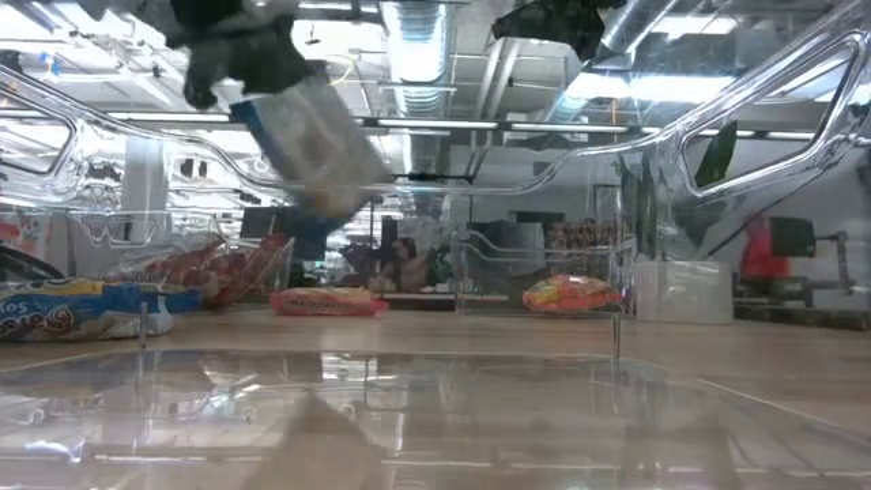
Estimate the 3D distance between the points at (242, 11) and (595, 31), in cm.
31.6
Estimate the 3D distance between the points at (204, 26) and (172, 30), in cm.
3.2
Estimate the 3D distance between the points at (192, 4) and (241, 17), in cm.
3.9
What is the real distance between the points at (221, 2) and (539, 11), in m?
0.271
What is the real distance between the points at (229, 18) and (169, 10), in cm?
5.3
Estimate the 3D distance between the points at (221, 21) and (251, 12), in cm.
4.7
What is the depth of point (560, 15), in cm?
38.4
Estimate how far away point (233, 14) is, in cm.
38.2
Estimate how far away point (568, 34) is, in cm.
38.4
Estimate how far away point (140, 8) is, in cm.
38.2
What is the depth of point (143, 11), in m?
0.383
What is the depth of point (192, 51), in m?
0.339
